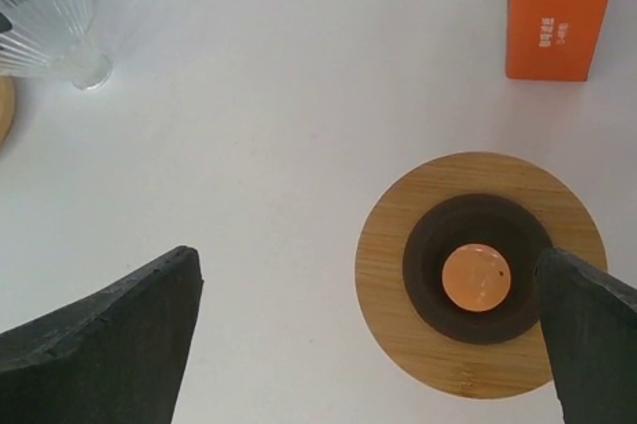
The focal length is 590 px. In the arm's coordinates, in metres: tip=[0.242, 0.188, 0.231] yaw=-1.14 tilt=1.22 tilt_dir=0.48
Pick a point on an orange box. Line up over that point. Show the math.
Orange box: at (555, 0)
Spot straight below the gripper: (396, 303)
Error right in the picture ~ 0.086 m
Error up in the picture ~ 0.171 m
Picture right, in the arm's axes = (cos(yaw), sin(yaw)) = (cos(-1.14), sin(-1.14)) = (0.418, -0.909)
Picture up, in the arm's axes = (-sin(yaw), cos(yaw)) = (0.909, 0.418)
Move = error right * picture right + error up * picture up = 0.086 * (0.418, -0.909) + 0.171 * (0.909, 0.418) = (0.191, -0.007) m
New position = tip + move = (0.242, 0.188) + (0.191, -0.007) = (0.433, 0.181) m
Length of the move = sqrt(0.191**2 + (-0.007)**2) = 0.191 m
Lined up before moving (within 0.02 m)? 0.191 >= 0.02, so no
